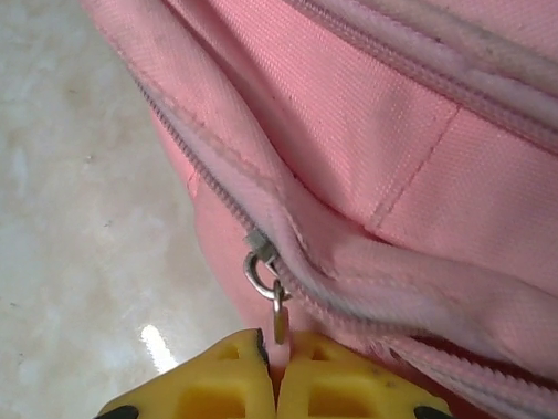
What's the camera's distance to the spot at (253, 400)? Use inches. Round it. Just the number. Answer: 3
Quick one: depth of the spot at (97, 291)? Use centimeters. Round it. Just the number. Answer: 17
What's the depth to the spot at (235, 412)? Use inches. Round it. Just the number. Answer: 3
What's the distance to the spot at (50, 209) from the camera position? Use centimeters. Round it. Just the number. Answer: 19
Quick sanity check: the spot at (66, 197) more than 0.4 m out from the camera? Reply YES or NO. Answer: NO.
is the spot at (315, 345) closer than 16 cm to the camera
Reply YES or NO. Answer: YES.
